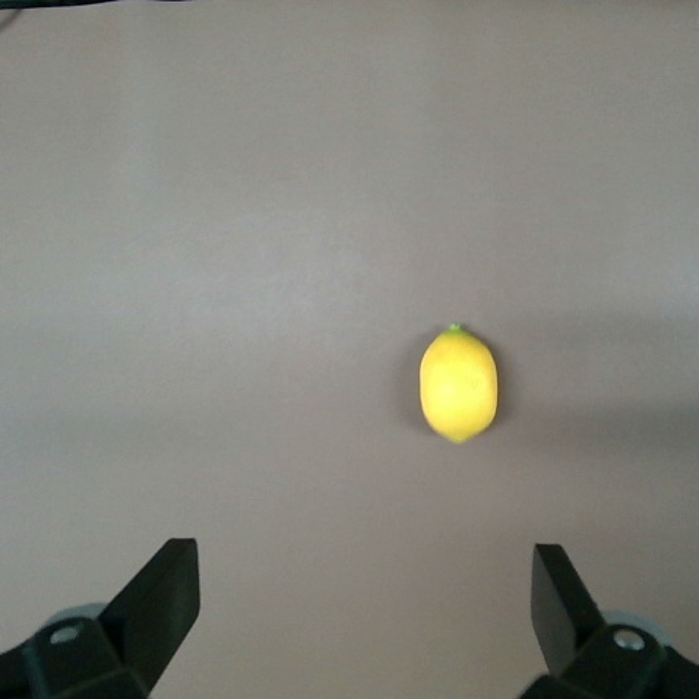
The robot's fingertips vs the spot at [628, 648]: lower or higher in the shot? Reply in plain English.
The robot's fingertips are higher in the shot.
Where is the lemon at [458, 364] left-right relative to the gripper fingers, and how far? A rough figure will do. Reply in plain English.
Relative to the jaws, the side-to-side position of the lemon at [458, 364] is 2 inches right.
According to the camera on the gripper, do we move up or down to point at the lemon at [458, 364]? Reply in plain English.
For the fingers to point right at the lemon at [458, 364], the wrist-cam view says move up.
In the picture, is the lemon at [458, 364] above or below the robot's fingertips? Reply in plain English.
In the picture, the lemon at [458, 364] is above the robot's fingertips.
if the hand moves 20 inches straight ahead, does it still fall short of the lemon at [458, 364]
No
